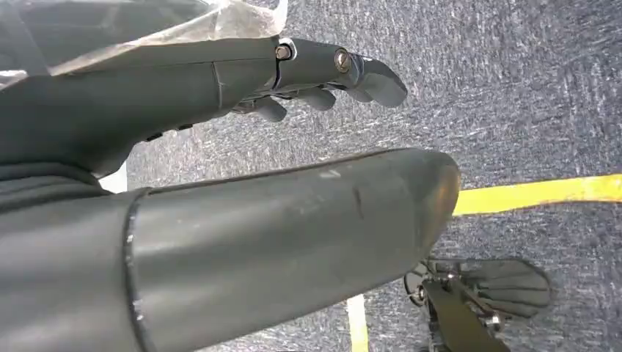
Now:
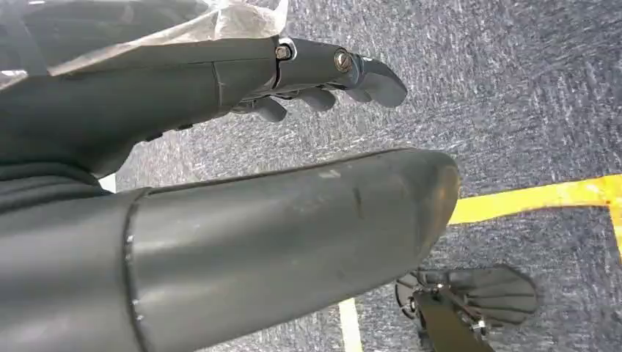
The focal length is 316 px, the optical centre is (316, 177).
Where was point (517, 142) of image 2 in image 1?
[541, 132]
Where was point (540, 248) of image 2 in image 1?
[558, 242]
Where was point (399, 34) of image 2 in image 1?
[421, 11]
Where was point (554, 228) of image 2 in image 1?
[573, 223]
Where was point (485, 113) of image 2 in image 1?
[509, 100]
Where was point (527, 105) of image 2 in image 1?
[555, 93]
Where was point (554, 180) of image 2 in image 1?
[578, 173]
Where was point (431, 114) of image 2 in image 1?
[451, 99]
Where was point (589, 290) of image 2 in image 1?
[606, 288]
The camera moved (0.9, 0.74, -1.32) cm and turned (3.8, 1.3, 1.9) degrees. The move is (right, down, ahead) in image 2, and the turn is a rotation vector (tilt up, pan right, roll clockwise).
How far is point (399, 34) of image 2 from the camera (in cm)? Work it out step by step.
Same point in image 1: (421, 11)
Lens distortion: small
With the camera's turn undone = (421, 11) rotated by (-3.8, -1.3, -1.9) degrees = (405, 35)
Shift in x = 405 - 399 = 6 px, too small to triangulate
Estimated depth ≈ 60.4 cm
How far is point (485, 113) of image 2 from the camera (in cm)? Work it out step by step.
Same point in image 1: (509, 100)
Lens distortion: small
With the camera's turn undone = (509, 100) rotated by (-3.8, -1.3, -1.9) degrees = (494, 117)
Shift in x = 494 - 485 = 9 px, too small to triangulate
Estimated depth ≈ 52.0 cm
